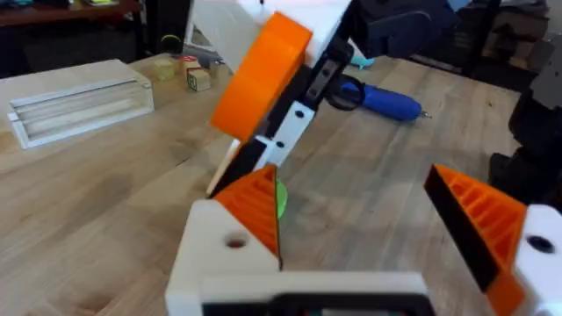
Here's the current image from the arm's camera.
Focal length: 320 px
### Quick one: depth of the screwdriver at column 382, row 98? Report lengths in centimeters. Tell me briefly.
The distance from the camera to the screwdriver at column 382, row 98 is 59.9 centimeters.

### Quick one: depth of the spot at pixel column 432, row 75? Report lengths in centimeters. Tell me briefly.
The distance from the camera to the spot at pixel column 432, row 75 is 83.0 centimeters.

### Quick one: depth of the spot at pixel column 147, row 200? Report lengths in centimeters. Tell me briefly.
The distance from the camera to the spot at pixel column 147, row 200 is 37.3 centimeters.

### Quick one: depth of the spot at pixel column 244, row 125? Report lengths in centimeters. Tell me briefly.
The distance from the camera to the spot at pixel column 244, row 125 is 16.2 centimeters.

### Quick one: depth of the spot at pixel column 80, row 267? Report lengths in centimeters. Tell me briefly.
The distance from the camera to the spot at pixel column 80, row 267 is 29.7 centimeters.

